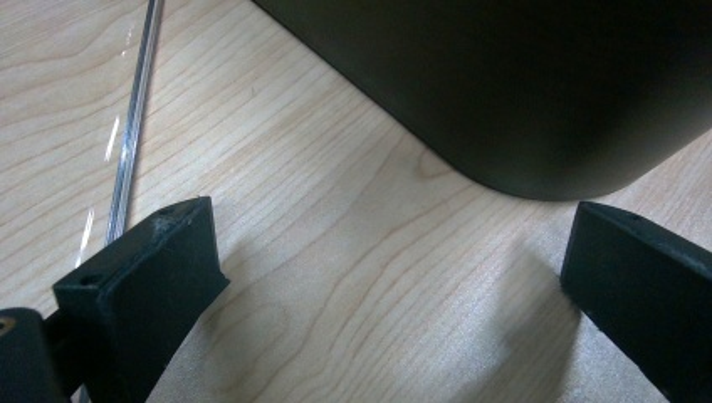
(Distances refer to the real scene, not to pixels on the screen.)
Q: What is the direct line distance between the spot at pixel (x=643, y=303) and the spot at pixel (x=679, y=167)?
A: About 7.1 centimeters, straight-line.
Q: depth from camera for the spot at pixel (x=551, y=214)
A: It's 10.4 centimeters away.
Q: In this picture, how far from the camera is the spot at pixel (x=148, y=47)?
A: The camera is 13.0 centimeters from the spot at pixel (x=148, y=47).
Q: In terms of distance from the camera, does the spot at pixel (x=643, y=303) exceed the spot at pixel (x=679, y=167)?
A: no
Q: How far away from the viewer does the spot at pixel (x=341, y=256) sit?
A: Roughly 9.9 centimeters from the viewpoint.
